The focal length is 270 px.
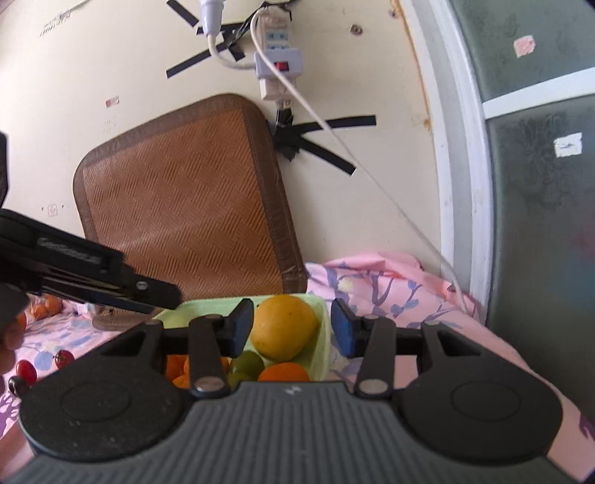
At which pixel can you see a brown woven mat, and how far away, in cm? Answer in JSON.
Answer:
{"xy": [185, 208], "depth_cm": 41.4}

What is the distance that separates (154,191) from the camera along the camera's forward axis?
1.349 ft

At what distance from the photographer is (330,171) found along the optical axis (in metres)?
0.424

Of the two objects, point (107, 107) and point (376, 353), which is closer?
point (376, 353)

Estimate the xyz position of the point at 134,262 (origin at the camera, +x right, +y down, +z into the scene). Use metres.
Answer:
(-0.270, 0.041, 0.429)

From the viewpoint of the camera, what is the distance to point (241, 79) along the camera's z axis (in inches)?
15.54

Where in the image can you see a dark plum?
(16, 385)

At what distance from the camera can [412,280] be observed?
373 millimetres

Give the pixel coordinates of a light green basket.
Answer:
(322,335)

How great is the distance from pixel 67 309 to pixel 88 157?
31.6 cm

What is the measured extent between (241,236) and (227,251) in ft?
0.108

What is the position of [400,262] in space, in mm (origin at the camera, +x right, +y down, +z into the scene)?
(166, 36, 395)

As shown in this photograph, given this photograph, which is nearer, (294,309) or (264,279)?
(294,309)

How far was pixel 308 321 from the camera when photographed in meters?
0.230

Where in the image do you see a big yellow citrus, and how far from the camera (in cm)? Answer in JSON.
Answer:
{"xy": [284, 326], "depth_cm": 22.3}

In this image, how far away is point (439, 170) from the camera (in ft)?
1.347

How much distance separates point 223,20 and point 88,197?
0.407m

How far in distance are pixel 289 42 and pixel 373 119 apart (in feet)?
0.604

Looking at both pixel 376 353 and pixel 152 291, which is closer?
pixel 376 353

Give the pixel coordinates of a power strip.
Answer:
(277,63)

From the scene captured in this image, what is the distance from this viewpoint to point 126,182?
40.7 centimetres

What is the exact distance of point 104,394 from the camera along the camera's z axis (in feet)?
0.144
